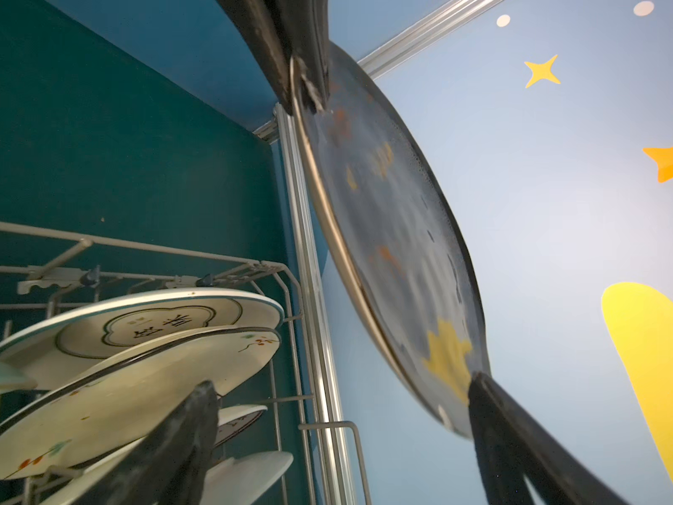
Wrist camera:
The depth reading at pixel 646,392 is 35 centimeters.
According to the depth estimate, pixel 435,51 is 53 centimeters from the camera.
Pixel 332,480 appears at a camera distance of 49 centimeters.
